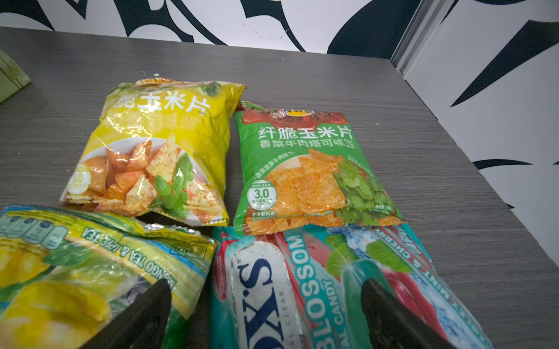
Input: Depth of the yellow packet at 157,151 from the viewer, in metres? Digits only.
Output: 0.149
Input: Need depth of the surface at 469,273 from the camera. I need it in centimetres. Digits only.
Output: 15.5
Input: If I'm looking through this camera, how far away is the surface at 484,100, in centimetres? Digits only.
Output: 27.6
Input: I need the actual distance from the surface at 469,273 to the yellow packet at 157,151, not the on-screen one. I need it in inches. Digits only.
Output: 10.2
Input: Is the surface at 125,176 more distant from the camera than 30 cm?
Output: No.
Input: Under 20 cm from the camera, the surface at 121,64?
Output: No.
